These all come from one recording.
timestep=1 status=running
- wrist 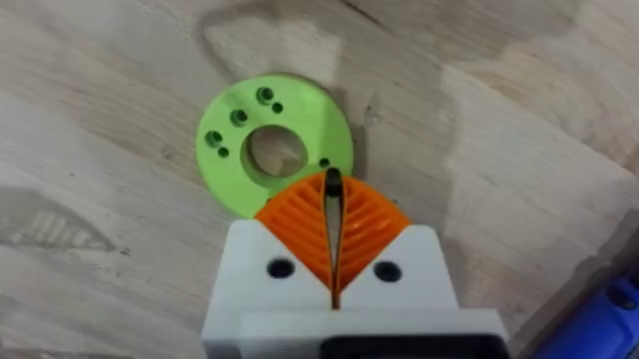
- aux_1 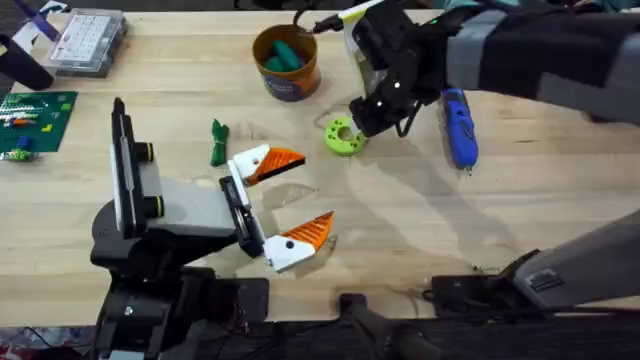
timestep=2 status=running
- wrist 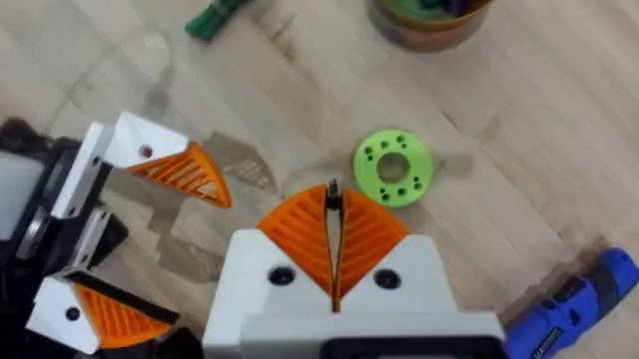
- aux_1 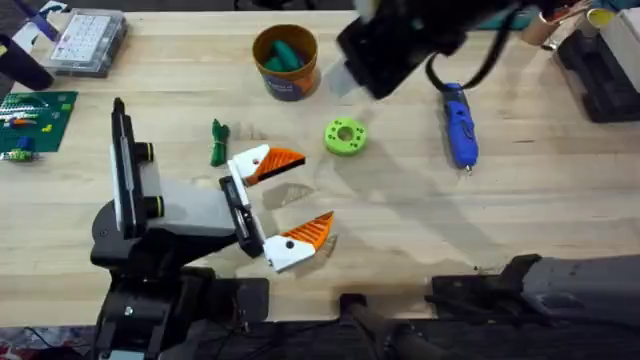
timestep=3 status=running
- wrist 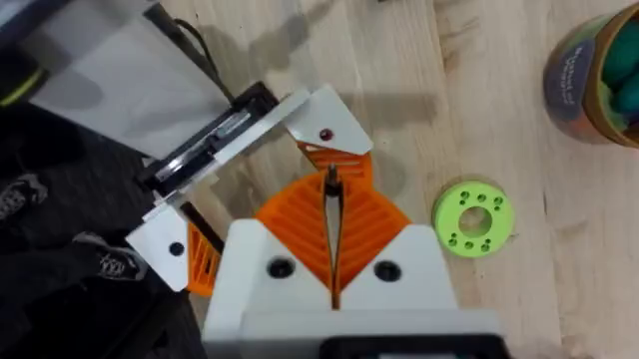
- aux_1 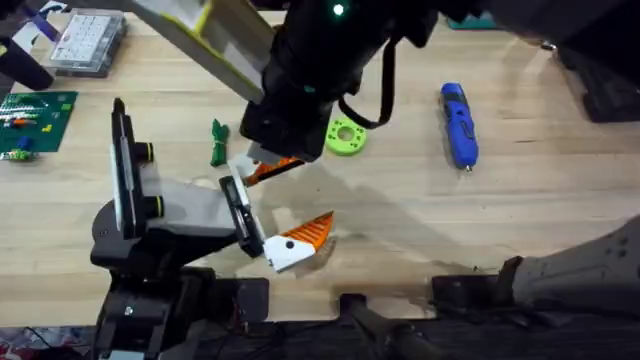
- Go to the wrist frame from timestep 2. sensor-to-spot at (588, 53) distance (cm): 41.1
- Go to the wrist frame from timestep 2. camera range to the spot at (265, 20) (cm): 42.4
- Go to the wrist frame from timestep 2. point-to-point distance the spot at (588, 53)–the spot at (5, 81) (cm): 68.5
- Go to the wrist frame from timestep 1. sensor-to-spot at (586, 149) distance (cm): 21.8
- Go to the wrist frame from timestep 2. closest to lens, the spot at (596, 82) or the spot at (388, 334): spot at (388, 334)
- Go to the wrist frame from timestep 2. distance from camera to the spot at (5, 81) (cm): 44.2
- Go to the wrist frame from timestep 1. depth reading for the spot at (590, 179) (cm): 22.6
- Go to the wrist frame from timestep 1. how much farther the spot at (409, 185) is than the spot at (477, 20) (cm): 3.7
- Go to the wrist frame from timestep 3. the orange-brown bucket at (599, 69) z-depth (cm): 30.7
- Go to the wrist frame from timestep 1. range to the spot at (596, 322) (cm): 24.1
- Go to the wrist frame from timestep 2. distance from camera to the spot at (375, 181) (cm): 41.3
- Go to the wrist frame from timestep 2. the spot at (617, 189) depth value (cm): 42.3
